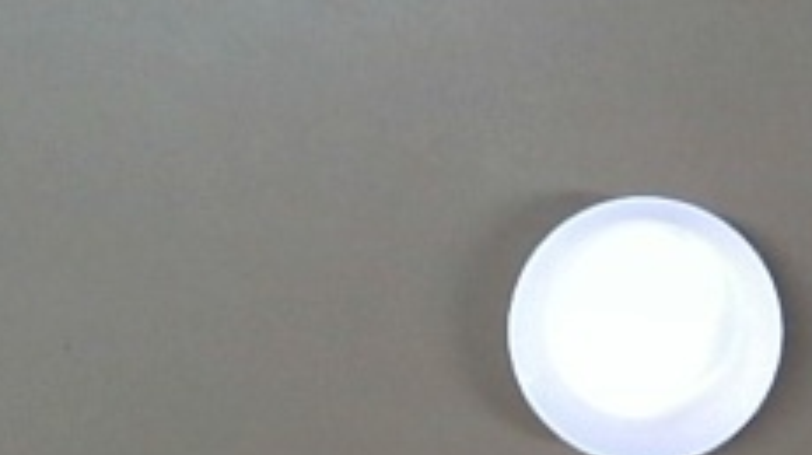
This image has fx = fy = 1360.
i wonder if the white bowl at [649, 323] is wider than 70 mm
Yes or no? yes
